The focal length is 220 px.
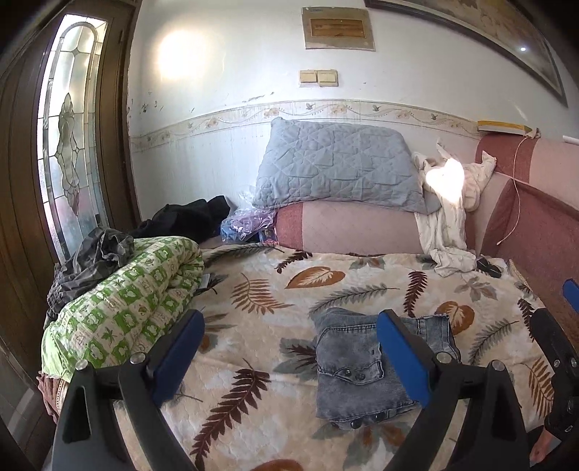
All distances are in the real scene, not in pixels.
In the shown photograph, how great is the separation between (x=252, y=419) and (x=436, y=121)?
48.81 inches

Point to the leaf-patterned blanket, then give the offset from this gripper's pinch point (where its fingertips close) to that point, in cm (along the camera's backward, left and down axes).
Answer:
(261, 290), offset (-45.3, 7.3, 7.2)

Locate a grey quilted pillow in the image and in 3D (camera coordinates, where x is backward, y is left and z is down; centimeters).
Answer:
(336, 170), at (-69.0, -15.7, -26.3)

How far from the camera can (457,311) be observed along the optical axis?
16.78 inches

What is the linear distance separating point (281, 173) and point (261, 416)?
0.683 meters

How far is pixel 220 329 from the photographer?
1.448ft

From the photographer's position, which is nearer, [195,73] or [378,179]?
[378,179]

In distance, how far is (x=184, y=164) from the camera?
1.008 metres

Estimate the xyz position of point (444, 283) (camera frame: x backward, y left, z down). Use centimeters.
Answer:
(-54.1, -46.5, 9.9)

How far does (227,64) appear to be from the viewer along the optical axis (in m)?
0.767

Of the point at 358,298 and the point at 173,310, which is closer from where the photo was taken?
the point at 173,310

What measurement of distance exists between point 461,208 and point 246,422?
852 millimetres

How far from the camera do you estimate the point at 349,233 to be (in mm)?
730

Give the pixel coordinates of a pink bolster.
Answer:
(347, 228)

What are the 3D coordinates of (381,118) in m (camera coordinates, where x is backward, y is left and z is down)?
(-0.799, -0.414, -0.584)

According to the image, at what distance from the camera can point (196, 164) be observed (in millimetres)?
1001

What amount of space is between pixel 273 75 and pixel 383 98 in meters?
0.507

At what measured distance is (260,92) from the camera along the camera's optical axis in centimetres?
82.3

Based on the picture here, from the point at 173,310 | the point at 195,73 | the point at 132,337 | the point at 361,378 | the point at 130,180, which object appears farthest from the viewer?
the point at 130,180

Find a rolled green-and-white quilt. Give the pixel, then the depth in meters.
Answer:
[122, 308], 0.304 meters

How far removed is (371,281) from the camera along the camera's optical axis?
594 millimetres
